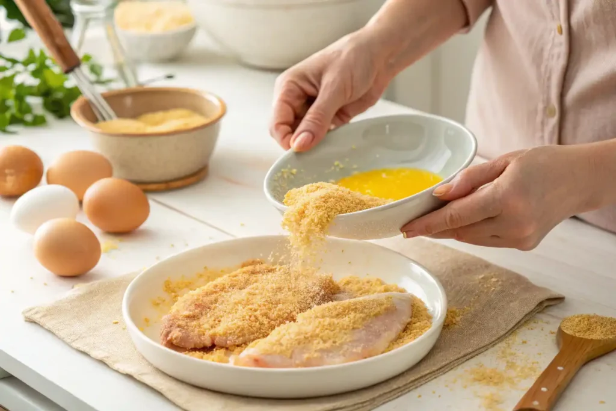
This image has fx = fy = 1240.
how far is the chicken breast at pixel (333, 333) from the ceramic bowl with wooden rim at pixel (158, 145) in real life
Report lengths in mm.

361

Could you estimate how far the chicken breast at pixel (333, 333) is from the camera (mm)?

903

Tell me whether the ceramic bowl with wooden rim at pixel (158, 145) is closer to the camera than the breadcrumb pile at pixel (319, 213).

No.

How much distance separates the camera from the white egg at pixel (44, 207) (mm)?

1103

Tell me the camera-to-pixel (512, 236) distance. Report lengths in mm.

937

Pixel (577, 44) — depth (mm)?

1087

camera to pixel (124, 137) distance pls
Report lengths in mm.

1183

